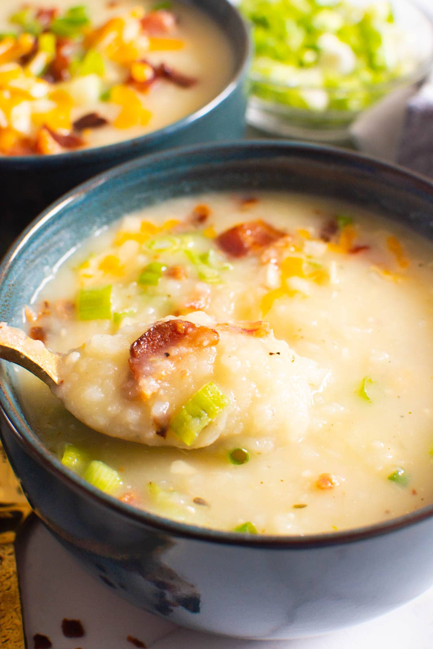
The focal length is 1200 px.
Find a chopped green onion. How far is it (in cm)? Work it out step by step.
Location: (198, 413)
Opposite edges: (177, 435), (219, 389)
Size in the image = √((219 − 177)² + (435 − 389)²) = 62 px
Actual size ≈ 1.4 cm
Distance = focal length × actual size ÷ size in the image = 1200 × 1.4 ÷ 62 = 27.1 cm
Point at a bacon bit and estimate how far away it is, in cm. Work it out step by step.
Location: (162, 344)
Opposite edges: (132, 371), (206, 326)
Size in the image = √((206 − 132)² + (371 − 326)²) = 87 px
Actual size ≈ 2.1 cm
Distance = focal length × actual size ÷ size in the image = 1200 × 2.1 ÷ 87 = 29.0 cm
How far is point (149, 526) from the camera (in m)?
0.25
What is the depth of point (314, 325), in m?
0.32
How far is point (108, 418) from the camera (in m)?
0.28
